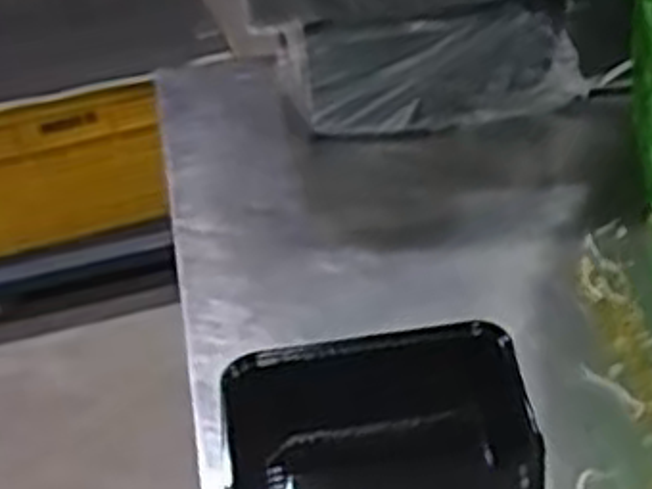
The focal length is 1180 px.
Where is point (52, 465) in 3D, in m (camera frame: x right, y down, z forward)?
(-0.434, 0.353, 1.991)

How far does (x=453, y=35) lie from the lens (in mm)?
1192

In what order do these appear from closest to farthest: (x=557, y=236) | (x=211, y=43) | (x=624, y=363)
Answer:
(x=624, y=363) → (x=557, y=236) → (x=211, y=43)

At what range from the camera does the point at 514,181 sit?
1264 millimetres

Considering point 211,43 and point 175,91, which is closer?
point 175,91

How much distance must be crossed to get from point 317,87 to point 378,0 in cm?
10.6

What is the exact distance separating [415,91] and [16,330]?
3.978 feet

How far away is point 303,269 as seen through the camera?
1.08 m

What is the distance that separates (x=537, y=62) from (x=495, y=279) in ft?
0.94

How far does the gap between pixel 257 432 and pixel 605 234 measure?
0.46 m

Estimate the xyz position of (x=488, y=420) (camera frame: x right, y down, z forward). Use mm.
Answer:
(107, 116, 780)

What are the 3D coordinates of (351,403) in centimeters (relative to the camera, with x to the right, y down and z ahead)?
(1.8, 10.2, 77.2)

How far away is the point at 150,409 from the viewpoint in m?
2.04

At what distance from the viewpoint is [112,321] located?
221.5 cm

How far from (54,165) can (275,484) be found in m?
1.39

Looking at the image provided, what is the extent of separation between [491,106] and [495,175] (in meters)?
0.08

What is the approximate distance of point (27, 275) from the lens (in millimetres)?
2159

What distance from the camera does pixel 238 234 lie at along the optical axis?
111.3cm

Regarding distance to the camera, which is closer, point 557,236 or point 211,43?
point 557,236

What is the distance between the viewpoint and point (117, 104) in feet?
6.62

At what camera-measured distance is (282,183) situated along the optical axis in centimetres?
120.0

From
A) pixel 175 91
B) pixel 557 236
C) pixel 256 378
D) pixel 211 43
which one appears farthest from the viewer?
pixel 211 43
